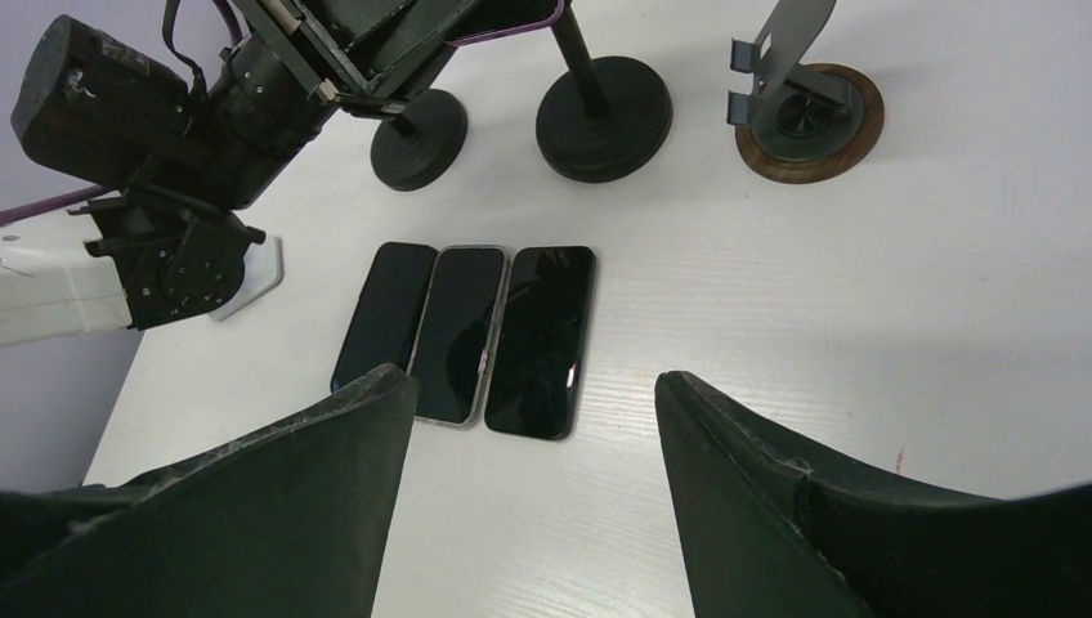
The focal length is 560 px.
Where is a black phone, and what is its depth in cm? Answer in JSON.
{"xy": [448, 366], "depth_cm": 44.8}
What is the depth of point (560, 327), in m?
0.41
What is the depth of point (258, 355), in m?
0.57
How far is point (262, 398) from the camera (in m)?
0.55
